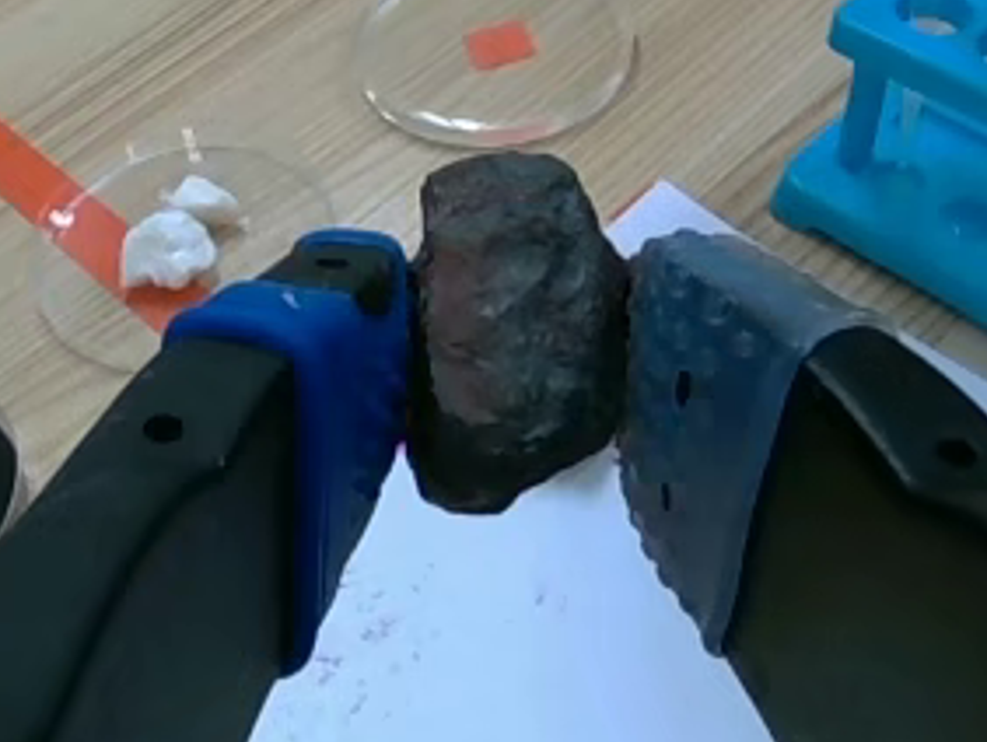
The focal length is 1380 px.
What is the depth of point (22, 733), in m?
0.074
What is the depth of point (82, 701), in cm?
7.9
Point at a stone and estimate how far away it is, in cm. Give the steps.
Pixel: (516, 274)
Endpoints: (416, 332), (623, 337)
Apparent span = √((623 − 416)² + (337 − 332)²) = 207 px
Real span ≈ 2.2 cm
Distance from the camera = focal length × real span / apparent span = 1380 × 2.2 / 207 = 14.7 cm
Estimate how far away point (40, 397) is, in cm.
38.7
